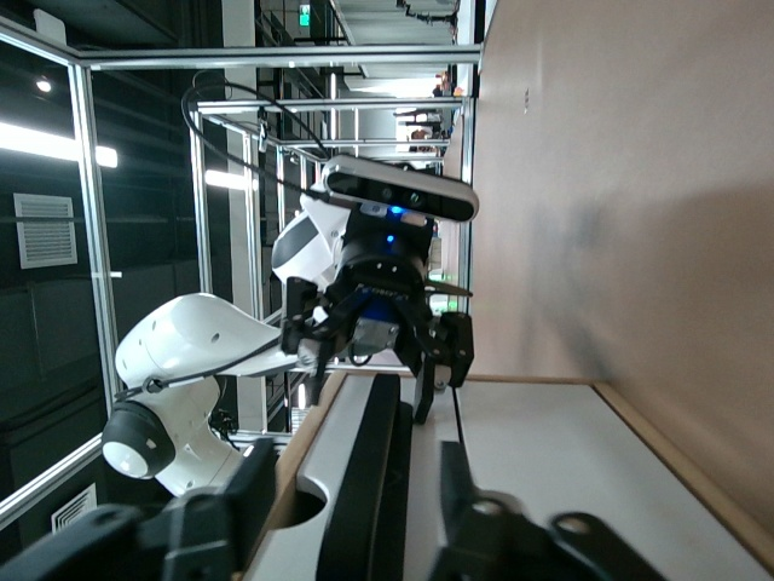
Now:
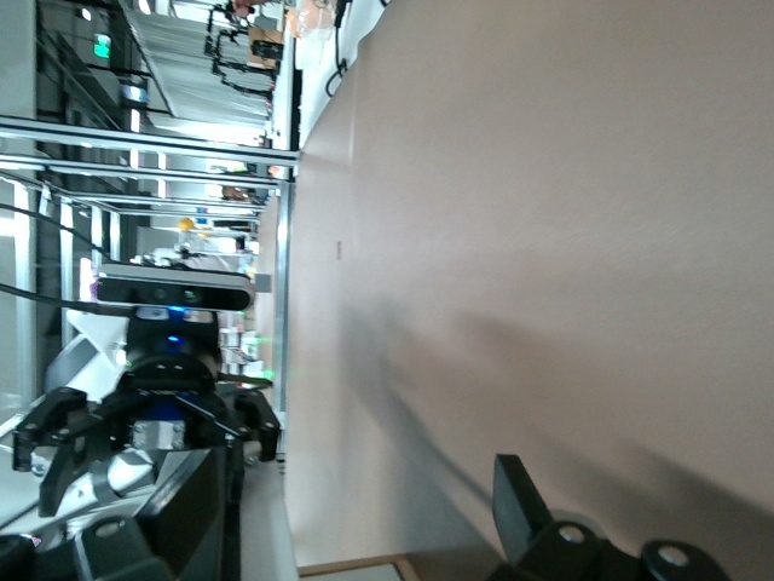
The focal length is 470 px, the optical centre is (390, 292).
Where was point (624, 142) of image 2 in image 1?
out of view
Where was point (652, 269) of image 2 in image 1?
out of view
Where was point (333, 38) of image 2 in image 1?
out of view
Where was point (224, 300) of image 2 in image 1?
moved
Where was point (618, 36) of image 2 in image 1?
out of view
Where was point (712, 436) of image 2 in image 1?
out of view
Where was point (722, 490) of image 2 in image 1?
out of view
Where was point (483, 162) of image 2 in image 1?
out of view
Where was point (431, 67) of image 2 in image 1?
out of view
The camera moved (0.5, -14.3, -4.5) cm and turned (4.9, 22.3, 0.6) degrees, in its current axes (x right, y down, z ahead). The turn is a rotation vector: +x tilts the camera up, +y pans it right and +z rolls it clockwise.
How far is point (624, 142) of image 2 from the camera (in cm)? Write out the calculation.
Match in image 1: out of view, so can't triangulate
Depth by eye ≈ 18.6 cm
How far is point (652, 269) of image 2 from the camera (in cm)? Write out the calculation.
Match in image 1: out of view, so can't triangulate
Depth by eye ≈ 17.2 cm
